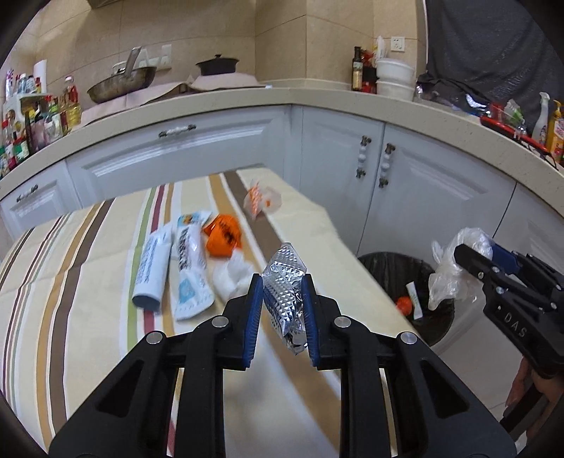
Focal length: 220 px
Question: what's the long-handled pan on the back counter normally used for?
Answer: it's normally used for cooking or frying food on a stove.

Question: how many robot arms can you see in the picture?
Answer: two arms

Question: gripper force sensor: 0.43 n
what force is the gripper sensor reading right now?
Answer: the gripper force sensor is reading 0.43 n.

Question: I want to know how far the crumpled white tissue @ <231, 275> is from the camera.
Answer: Roughly 17.0 cm

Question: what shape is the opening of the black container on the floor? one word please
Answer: round

